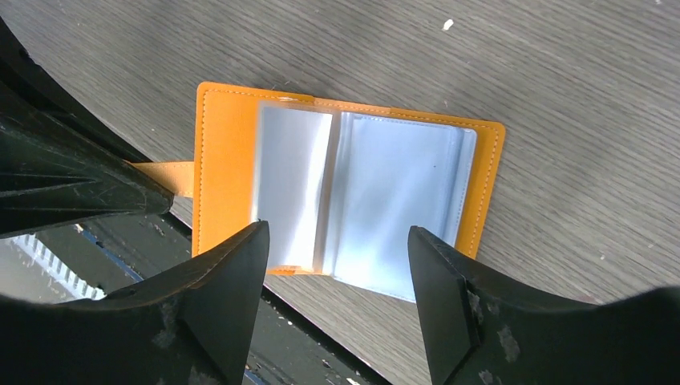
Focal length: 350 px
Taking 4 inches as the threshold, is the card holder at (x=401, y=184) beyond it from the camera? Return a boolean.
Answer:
true
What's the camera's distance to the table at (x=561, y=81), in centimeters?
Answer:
approximately 15.7 centimeters
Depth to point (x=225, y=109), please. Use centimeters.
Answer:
approximately 16.5 centimeters
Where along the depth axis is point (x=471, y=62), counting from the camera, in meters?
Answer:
approximately 0.168 meters
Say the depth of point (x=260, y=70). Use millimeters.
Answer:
approximately 206 millimeters
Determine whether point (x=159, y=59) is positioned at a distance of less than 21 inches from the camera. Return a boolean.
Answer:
true
